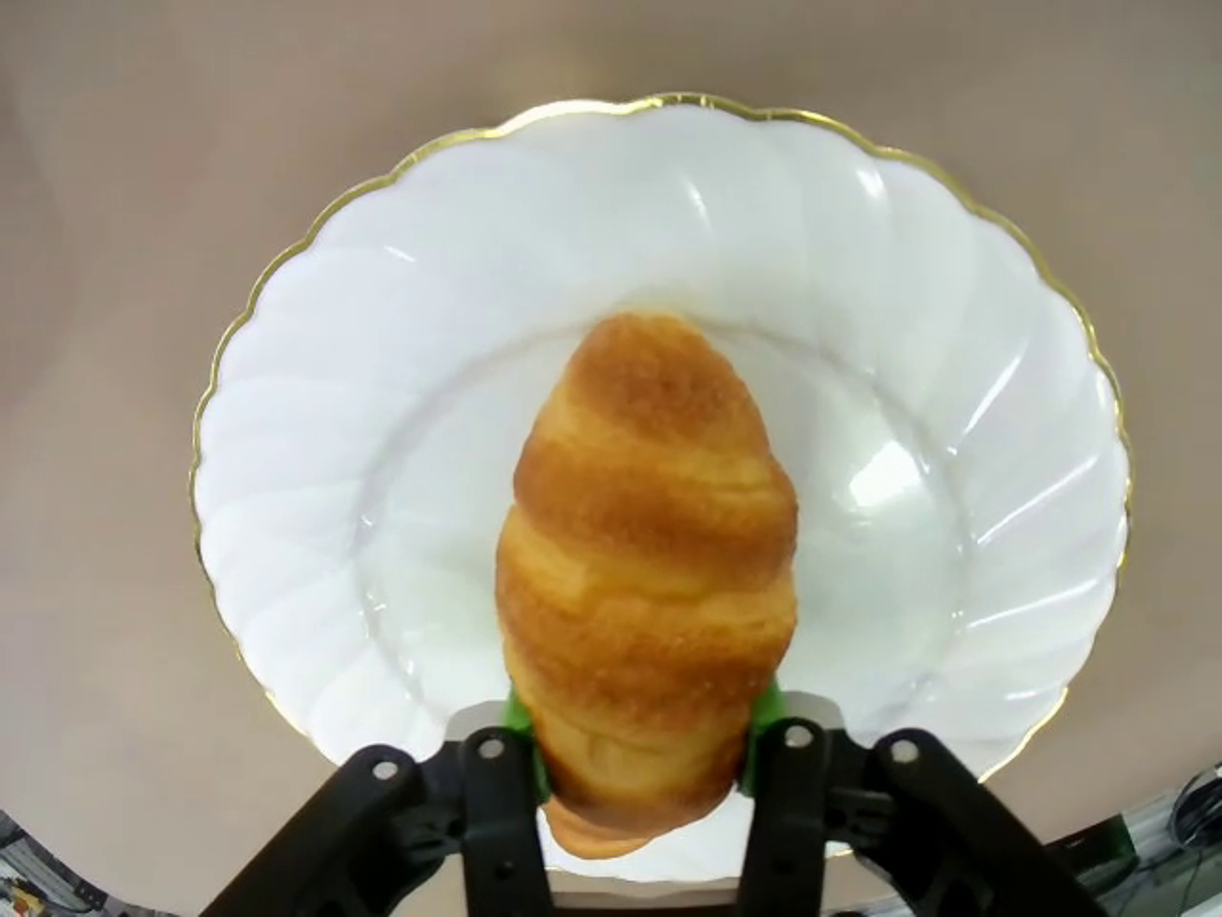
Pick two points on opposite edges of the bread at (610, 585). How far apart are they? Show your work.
Real size ≈ 4.7 cm
Opposite edges: (497, 585), (791, 585)
Apparent size = 791 − 497 = 294 px
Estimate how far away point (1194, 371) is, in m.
0.116
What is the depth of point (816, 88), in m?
0.101
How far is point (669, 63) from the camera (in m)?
0.102
